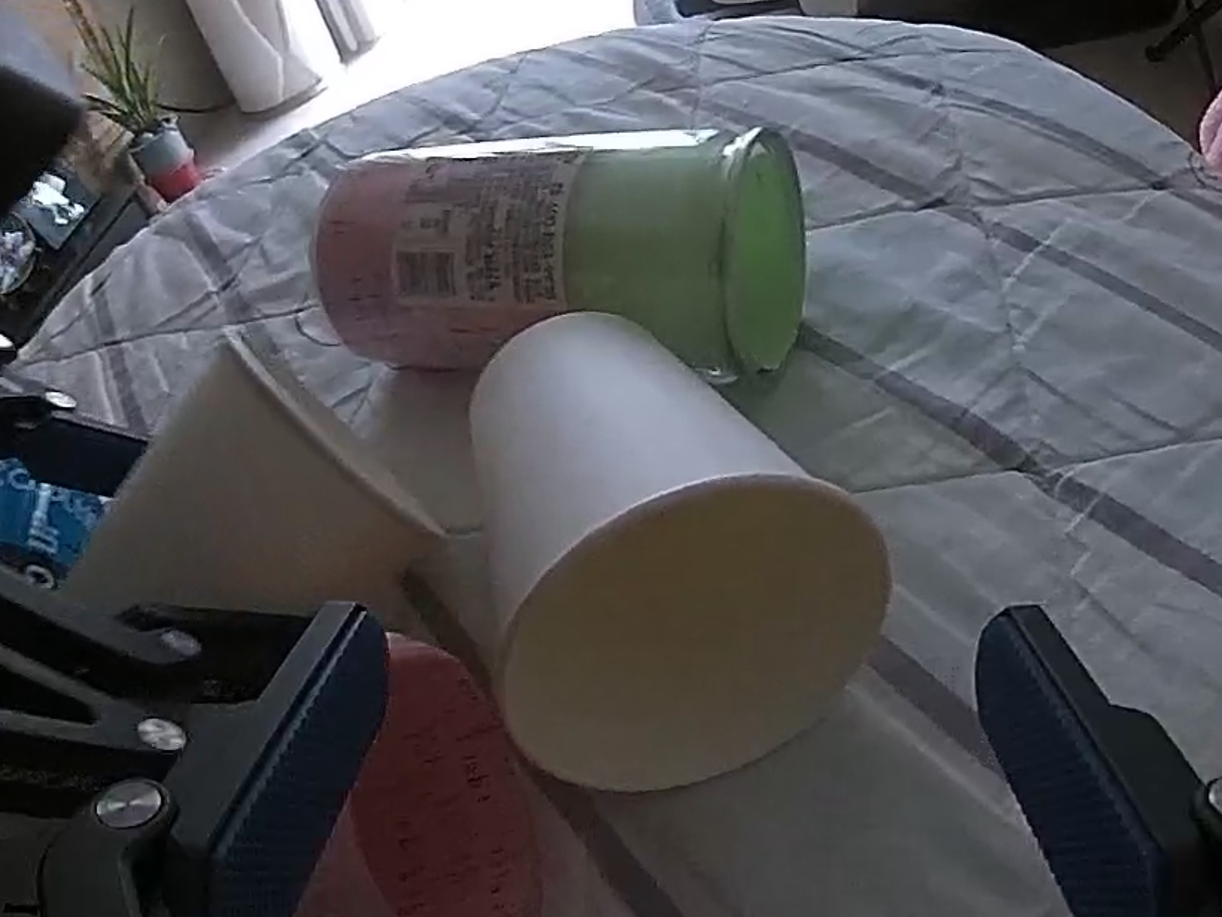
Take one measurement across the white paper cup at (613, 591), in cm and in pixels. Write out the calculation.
True span: about 6.4 cm
Edges: (507, 725), (748, 424)
Span in pixels = sqrt((748 - 507)^2 + (725 - 424)^2) = 386 px
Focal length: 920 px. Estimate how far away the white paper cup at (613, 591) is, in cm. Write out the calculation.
Distance from the camera = focal length * true span / span in pixels = 920 * 6.4 / 386 = 15.3 cm
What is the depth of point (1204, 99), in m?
1.443
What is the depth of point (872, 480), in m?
0.212
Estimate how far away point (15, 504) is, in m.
0.207
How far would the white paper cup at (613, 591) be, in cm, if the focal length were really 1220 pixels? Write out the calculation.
Distance from the camera = focal length * true span / span in pixels = 1220 * 6.4 / 386 = 20.2 cm
